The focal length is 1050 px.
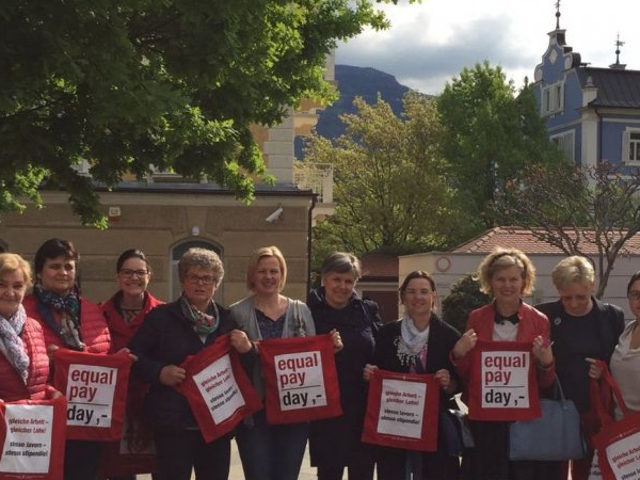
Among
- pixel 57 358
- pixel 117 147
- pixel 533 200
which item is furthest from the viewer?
pixel 533 200

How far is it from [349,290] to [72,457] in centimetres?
207

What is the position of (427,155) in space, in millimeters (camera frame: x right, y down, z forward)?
(5492, -4345, 53722)

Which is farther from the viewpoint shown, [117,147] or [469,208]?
[469,208]

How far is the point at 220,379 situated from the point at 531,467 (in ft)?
7.01

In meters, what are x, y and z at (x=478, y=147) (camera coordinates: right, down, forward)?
(7.83, -4.56, 51.85)

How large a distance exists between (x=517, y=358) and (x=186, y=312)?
217cm

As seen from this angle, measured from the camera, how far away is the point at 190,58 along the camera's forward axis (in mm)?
7967

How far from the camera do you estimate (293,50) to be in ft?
35.3

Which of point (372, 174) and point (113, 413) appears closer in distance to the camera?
point (113, 413)

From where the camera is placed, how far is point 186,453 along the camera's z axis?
6607mm

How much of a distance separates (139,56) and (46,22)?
173cm

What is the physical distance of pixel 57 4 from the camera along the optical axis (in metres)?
6.69

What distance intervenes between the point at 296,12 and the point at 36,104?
2771mm

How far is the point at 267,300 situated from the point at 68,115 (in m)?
3.65

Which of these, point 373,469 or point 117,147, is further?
point 117,147

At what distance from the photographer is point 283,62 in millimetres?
10791

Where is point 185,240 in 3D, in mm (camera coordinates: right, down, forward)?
(-2954, 12, 22946)

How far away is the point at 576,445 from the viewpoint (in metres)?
6.80

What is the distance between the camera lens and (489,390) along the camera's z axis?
6.89 m

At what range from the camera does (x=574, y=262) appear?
276 inches

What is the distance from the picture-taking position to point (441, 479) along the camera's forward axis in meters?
7.02

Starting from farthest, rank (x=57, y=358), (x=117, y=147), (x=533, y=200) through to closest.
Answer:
(x=533, y=200)
(x=117, y=147)
(x=57, y=358)
